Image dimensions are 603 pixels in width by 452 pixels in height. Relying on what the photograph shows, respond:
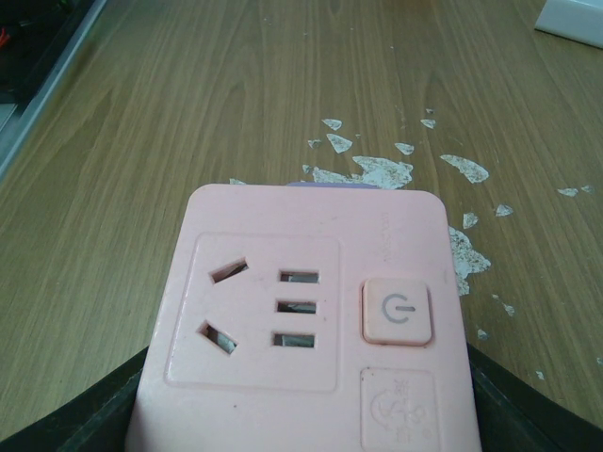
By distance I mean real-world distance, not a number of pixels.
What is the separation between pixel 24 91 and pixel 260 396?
0.294 metres

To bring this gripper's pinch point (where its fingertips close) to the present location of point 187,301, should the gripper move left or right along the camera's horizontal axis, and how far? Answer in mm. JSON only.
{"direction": "left", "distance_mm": 25}

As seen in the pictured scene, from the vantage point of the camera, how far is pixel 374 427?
0.208 ft

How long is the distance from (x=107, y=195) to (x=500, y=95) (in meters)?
0.249

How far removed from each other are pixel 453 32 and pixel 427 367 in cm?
28.8

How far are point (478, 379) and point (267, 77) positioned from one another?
23.8 cm

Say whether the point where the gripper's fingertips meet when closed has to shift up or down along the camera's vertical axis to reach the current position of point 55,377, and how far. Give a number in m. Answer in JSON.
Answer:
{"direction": "down", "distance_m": 0.030}

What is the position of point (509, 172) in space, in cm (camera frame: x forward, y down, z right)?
(20.2, -3.0, 11.4)

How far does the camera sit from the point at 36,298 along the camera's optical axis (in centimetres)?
17.3

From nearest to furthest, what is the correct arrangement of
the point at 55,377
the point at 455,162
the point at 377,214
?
the point at 377,214 → the point at 55,377 → the point at 455,162

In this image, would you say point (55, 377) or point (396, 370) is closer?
point (396, 370)

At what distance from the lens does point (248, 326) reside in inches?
2.90

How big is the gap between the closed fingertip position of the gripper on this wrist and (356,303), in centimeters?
2.9

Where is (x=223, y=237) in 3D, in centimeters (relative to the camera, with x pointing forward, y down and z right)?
(8.5, 0.2, -1.8)

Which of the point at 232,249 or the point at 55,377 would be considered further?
the point at 55,377

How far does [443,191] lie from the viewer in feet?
0.646

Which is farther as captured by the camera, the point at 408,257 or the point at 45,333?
the point at 45,333

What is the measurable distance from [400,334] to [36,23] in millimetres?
361

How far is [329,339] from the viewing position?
0.234 ft

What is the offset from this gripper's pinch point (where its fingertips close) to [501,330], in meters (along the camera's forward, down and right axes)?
(0.060, 0.011, 0.084)

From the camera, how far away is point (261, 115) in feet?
0.775

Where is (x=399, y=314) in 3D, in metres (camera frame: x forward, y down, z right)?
(0.073, 0.017, 0.019)

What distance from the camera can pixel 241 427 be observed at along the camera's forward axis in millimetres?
64

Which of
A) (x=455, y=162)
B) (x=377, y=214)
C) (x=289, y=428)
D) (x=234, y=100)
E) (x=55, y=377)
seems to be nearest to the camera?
(x=289, y=428)

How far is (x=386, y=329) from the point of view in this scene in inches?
2.82

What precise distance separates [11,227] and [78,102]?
0.103 m

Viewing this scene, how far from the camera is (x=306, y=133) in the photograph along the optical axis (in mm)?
226
